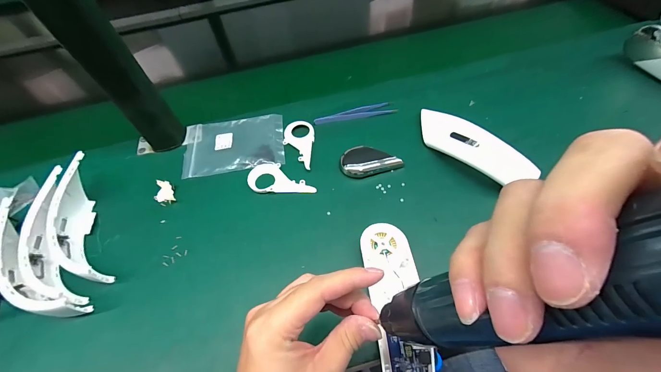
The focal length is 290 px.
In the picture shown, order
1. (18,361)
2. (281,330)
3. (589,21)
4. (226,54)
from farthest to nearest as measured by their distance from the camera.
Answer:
(226,54) > (589,21) > (18,361) > (281,330)

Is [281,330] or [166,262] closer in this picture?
[281,330]

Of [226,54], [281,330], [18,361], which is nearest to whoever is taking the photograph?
[281,330]

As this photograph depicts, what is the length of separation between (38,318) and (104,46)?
30.5 cm

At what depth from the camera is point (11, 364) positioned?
0.970 ft

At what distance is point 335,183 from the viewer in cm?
39.2

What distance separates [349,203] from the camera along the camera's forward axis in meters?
0.375

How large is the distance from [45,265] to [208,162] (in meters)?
0.221

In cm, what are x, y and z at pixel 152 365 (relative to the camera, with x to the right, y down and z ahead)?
(-17.8, 17.9, 29.0)

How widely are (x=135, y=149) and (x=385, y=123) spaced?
0.398 meters

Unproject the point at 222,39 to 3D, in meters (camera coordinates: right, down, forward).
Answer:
(-0.447, -0.603, 1.197)

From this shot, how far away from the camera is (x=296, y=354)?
0.180 meters

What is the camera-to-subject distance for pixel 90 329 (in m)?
0.313

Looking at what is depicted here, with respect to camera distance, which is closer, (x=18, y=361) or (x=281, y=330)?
(x=281, y=330)

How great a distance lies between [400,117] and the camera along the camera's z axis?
44.6 centimetres

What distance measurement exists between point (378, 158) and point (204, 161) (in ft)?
0.833

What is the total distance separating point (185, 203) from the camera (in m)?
0.395

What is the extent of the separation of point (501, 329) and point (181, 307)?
328 millimetres

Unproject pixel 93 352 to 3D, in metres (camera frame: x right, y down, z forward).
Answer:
(-0.245, 0.172, 0.301)

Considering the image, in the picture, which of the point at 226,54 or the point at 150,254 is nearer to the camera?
the point at 150,254

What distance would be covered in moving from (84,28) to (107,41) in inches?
0.90

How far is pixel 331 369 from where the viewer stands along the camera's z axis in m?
0.185

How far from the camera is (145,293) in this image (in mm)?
333
